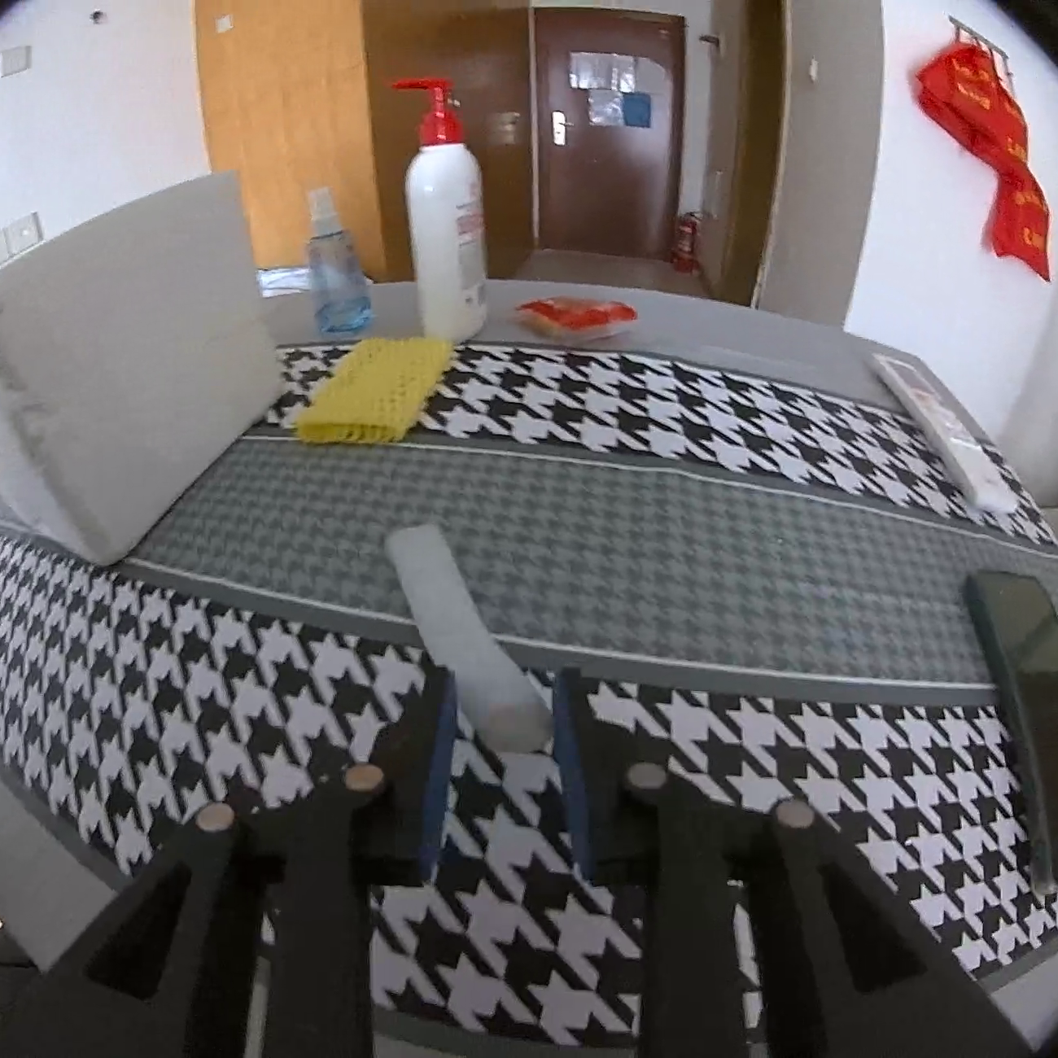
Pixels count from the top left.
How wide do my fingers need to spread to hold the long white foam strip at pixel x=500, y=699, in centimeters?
Around 2.0 centimeters
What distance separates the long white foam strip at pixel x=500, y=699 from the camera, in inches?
Around 5.6 inches
